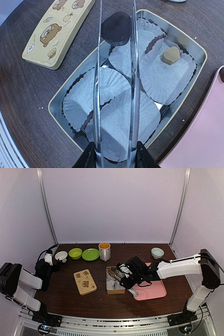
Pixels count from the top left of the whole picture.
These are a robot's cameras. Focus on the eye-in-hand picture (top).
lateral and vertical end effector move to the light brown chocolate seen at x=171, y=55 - Right: 0.081 meters, up: 0.061 meters
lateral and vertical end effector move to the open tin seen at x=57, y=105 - Left: 0.077 meters, up: 0.001 meters
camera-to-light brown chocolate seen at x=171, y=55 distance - 0.155 meters
